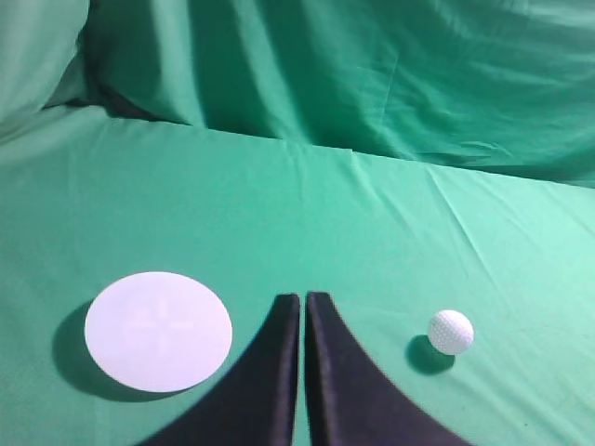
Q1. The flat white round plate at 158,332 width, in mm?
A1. ~116 millimeters

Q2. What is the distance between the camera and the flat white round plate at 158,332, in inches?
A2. ~14.8 inches

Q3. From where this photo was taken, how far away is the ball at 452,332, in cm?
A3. ~40.6 centimeters

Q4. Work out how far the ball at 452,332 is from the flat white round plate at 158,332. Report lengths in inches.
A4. ~9.9 inches

